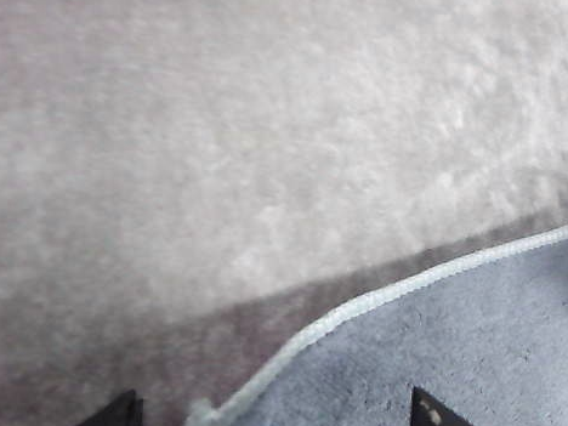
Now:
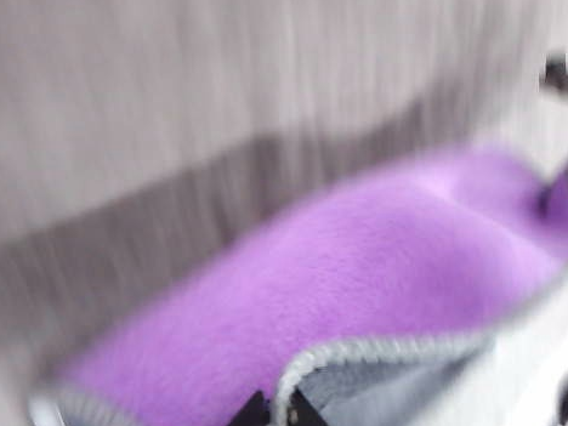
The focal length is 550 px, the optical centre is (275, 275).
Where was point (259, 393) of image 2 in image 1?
on the gripper
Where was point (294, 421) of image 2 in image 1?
on the gripper
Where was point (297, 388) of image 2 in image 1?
on the gripper
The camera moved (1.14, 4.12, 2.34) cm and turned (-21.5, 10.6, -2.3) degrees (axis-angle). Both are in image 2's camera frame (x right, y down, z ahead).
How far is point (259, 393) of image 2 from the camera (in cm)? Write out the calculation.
Same point in image 1: it moves with the camera, so can't triangulate
Depth ≈ 12.1 cm
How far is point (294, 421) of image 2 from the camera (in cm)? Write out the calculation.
Same point in image 1: it moves with the camera, so can't triangulate
Depth ≈ 10.7 cm
